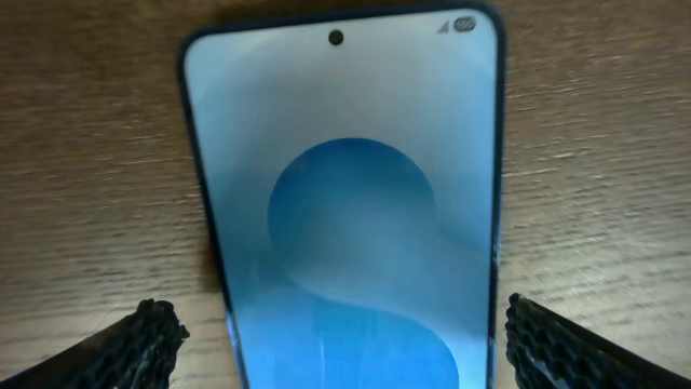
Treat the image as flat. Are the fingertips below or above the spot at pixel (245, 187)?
The fingertips appear below the spot at pixel (245, 187) in the image.
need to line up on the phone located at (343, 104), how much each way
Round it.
The offset is 0 centimetres to the right and 5 centimetres up.
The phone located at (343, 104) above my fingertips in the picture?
Yes.
